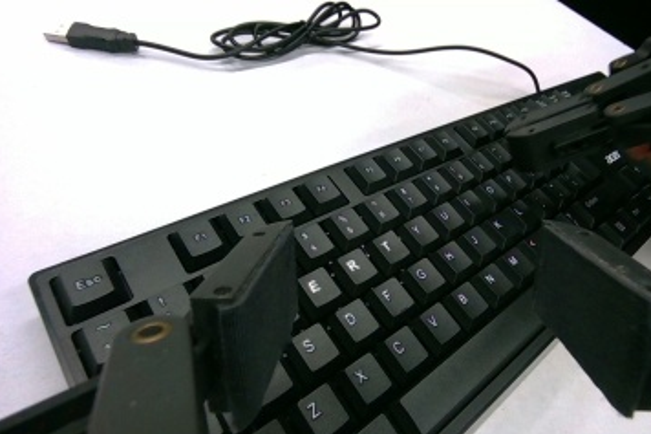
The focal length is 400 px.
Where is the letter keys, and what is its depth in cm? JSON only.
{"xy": [388, 246], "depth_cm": 17.6}
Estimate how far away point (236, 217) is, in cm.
16.3
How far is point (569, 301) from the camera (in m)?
0.088
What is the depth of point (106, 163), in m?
0.189
